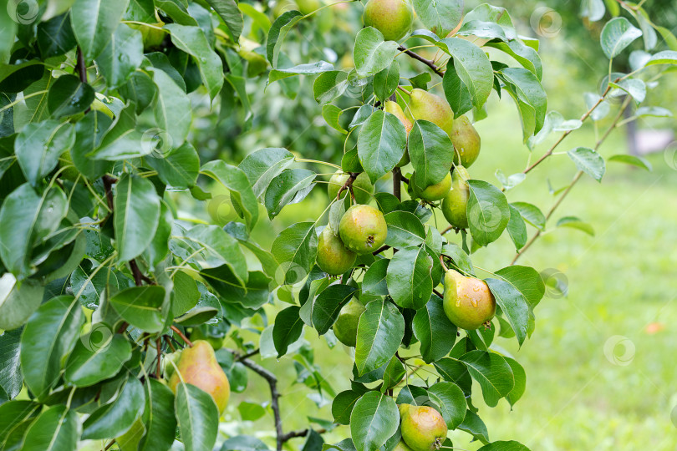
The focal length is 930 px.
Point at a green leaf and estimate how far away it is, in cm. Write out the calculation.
Position in the image: (49, 342)
Opposite edges: (31, 391), (67, 296)
Span in the image = sqrt((67 - 31)^2 + (391 - 296)^2) = 102 px
Physical span: about 8.8 cm
Distance from the camera = focal length * physical span / span in the image = 930 * 8.8 / 102 = 80.2 cm
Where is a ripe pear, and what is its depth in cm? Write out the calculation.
Position in the image: (202, 372)
Opposite edges: (182, 351), (227, 402)
Span in the image = sqrt((227 - 182)^2 + (402 - 351)^2) = 68 px
Physical span: about 6.7 cm
Distance from the camera = focal length * physical span / span in the image = 930 * 6.7 / 68 = 91.6 cm
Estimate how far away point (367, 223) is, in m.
0.937
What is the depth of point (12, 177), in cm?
86.1
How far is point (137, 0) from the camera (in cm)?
87.6
